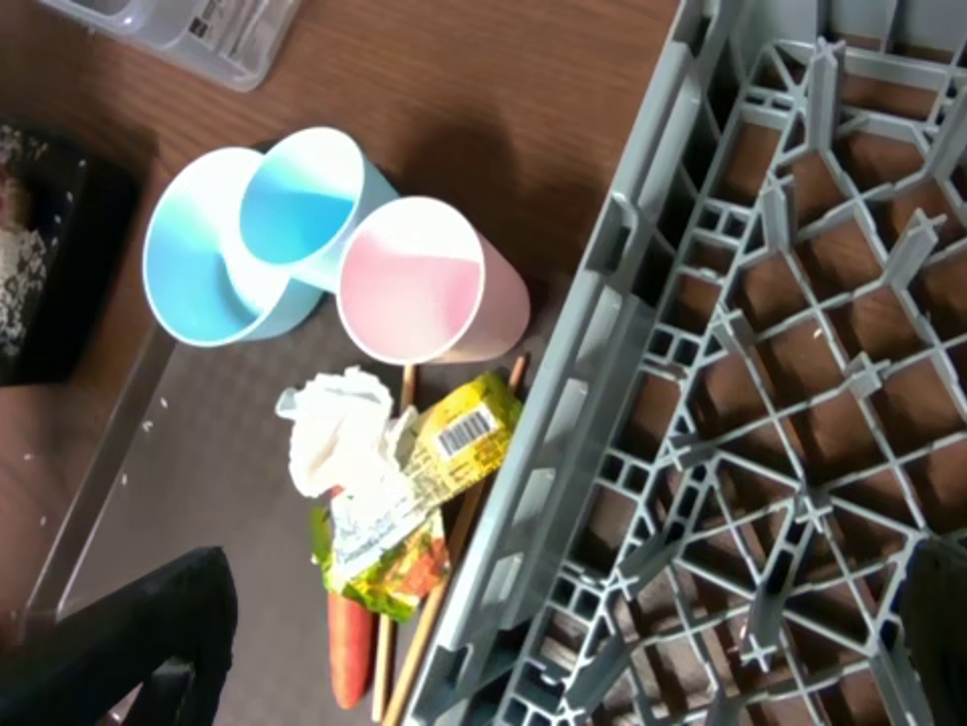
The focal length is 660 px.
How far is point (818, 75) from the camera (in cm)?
25.4
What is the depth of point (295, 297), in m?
0.37
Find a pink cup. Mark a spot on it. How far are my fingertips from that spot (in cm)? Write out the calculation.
Where the fingertips would meet: at (570, 599), depth ≈ 9.5 cm
Pink cup: at (432, 299), depth ≈ 33.9 cm
Forward = object depth - fingertip depth = 33.9 - 9.5 = 24.4 cm
Right of the fingertips ≈ -7.2 cm
Down from the fingertips ≈ -6.6 cm
Straight-line distance = √(forward² + right² + down²) = √(24.4² + (-7.2)² + (-6.6)²) = 26.3 cm
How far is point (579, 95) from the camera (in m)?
0.37
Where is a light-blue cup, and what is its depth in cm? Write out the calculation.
Location: (317, 188)
Edge pixels: (272, 265), (353, 143)
Size in the image = √((353 - 272)² + (265 - 143)²) = 146 px
Physical size ≈ 7.7 cm
Depth = focal length × physical size / size in the image = 660 × 7.7 / 146 = 34.8 cm
